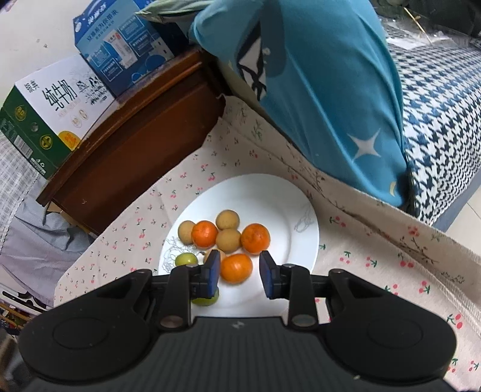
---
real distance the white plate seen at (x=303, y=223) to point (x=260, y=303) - 9.0cm
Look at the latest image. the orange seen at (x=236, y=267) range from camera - 20.6cm
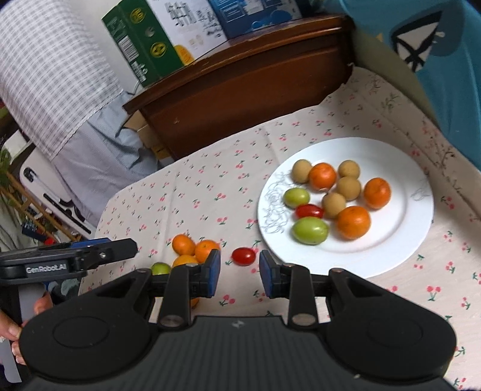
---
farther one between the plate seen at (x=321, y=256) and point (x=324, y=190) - point (x=324, y=190)
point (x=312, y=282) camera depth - 8.1cm
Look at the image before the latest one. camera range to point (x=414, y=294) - 13.3cm
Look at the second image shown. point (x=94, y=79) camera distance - 52.4cm
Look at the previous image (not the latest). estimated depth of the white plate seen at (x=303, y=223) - 22.1cm
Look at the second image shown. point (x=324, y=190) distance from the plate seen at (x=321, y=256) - 8.3cm
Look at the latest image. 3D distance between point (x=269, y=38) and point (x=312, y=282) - 37.2cm
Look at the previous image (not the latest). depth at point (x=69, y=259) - 56.7cm
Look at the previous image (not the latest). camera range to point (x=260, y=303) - 19.5cm
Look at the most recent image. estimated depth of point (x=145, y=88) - 39.5cm
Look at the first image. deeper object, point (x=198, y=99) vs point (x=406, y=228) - point (x=198, y=99)
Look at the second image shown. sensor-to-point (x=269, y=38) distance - 29.7cm
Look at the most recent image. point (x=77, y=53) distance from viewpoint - 45.1cm
